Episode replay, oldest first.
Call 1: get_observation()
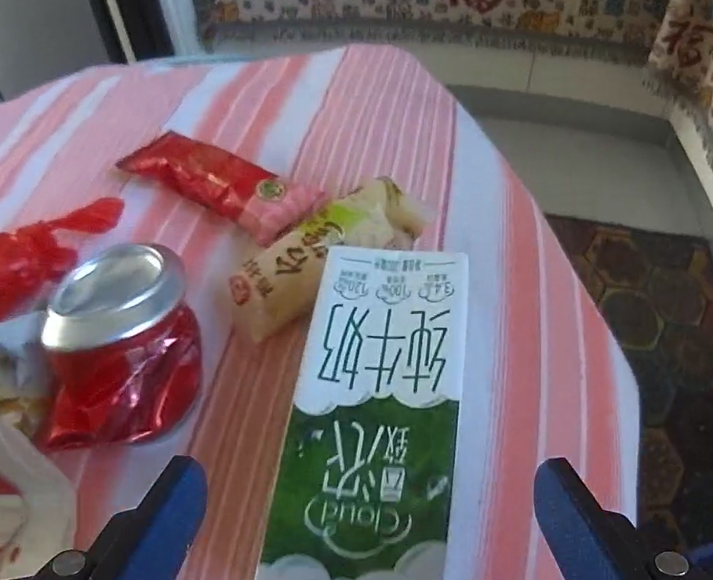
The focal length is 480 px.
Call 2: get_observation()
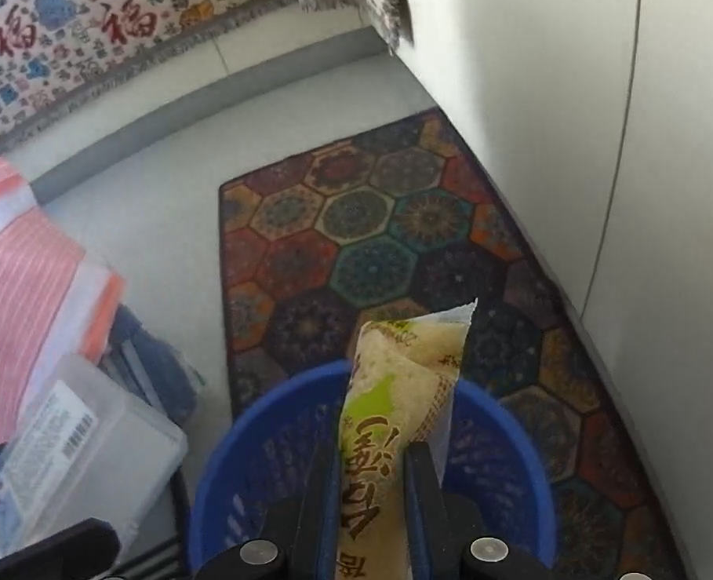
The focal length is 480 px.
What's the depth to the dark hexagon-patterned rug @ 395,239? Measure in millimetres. ~760mm.
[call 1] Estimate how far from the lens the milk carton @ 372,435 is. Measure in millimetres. ~119mm.
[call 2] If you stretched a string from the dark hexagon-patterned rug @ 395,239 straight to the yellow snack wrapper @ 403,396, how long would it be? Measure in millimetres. ~646mm.
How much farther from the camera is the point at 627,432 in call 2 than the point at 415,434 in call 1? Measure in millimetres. 383mm.
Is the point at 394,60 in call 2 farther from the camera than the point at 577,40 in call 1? Yep.
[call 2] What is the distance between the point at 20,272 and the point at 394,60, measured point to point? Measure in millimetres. ~1040mm.
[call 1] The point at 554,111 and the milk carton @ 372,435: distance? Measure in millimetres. ~1061mm.
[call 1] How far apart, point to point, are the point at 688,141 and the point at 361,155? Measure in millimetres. ~938mm.
